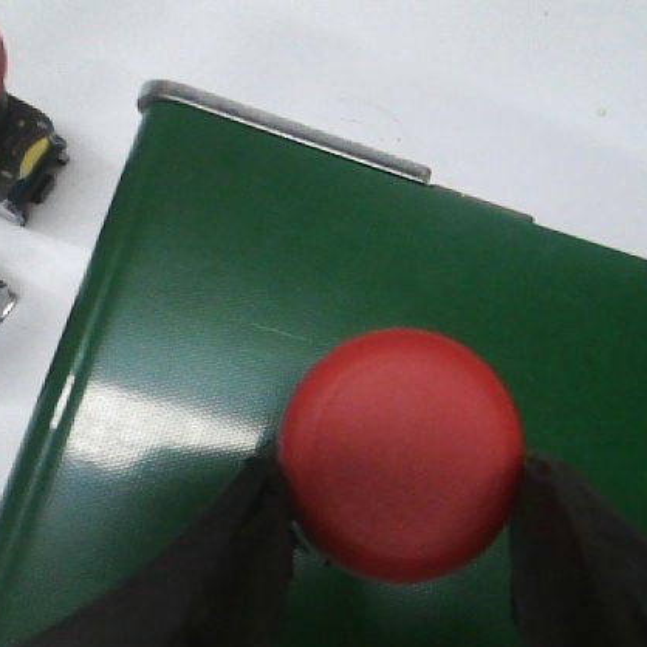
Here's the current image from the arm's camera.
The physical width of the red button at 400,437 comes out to 1.6 inches.
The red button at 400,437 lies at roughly 4.9 inches from the camera.
